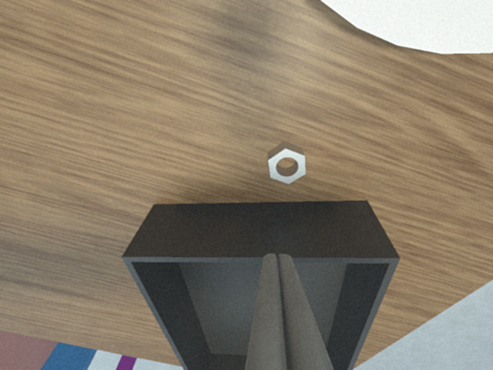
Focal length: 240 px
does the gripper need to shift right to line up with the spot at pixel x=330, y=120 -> yep
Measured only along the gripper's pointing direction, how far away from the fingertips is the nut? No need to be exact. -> 9 centimetres
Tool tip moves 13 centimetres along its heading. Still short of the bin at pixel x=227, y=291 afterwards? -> nope
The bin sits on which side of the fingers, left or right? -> left
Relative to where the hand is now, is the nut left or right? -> right
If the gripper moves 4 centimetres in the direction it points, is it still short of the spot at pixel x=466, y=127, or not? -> yep
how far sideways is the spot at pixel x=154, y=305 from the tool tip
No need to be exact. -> left: 9 centimetres
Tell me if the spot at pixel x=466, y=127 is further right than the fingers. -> yep
